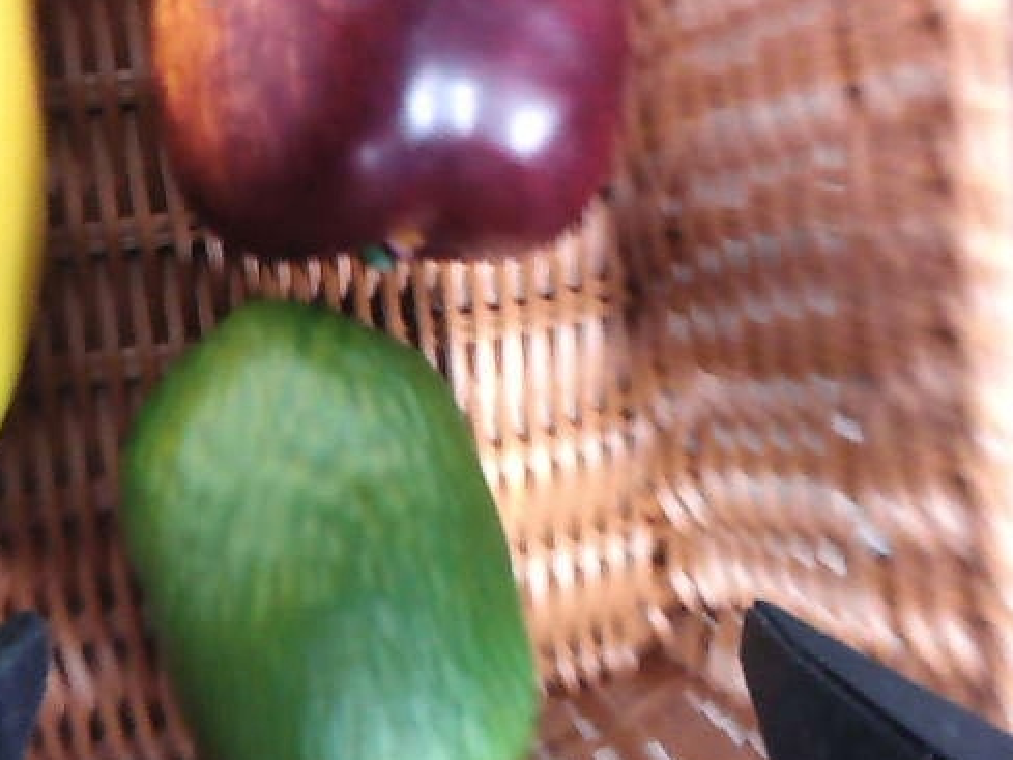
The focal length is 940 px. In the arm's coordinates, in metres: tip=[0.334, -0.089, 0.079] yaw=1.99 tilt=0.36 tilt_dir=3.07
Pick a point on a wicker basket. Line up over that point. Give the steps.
Wicker basket: at (798, 324)
Going straight down, the gripper lands at: (406, 633)
Gap right in the picture ≈ 0.066 m
Gap up in the picture ≈ 0.041 m
Picture right, in the arm's axes = (cos(yaw), sin(yaw)) = (cos(1.99), sin(1.99)) = (-0.407, 0.913)
Picture up, in the arm's axes = (-sin(yaw), cos(yaw)) = (-0.913, -0.407)
Move = gap right × picture right + gap up × picture up = 0.066 × (-0.407, 0.913) + 0.041 × (-0.913, -0.407) = (-0.064, 0.044) m
Goal = tip + move = (0.334, -0.089) + (-0.064, 0.044) = (0.270, -0.045) m
Distance to move = √((-0.064)² + 0.044²) = 0.078 m
Lined up before the move (within 0.02 m)? 0.078 ≥ 0.02, so no
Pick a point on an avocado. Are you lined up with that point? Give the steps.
Avocado: at (332, 580)
Going straight down, the gripper lands at: (406, 633)
Gap right in the picture ≈ -0.010 m
Gap up in the picture ≈ 0.008 m
Picture right, in the arm's axes = (cos(yaw), sin(yaw)) = (cos(1.99), sin(1.99)) = (-0.407, 0.913)
Picture up, in the arm's axes = (-sin(yaw), cos(yaw)) = (-0.913, -0.407)
Move = gap right × picture right + gap up × picture up = -0.010 × (-0.407, 0.913) + 0.008 × (-0.913, -0.407) = (-0.003, -0.012) m
Goal = tip + move = (0.334, -0.089) + (-0.003, -0.012) = (0.331, -0.101) m
Distance to move = √((-0.003)² + (-0.012)²) = 0.012 m
Lined up (within 0.02 m)? 0.012 < 0.02, so yes
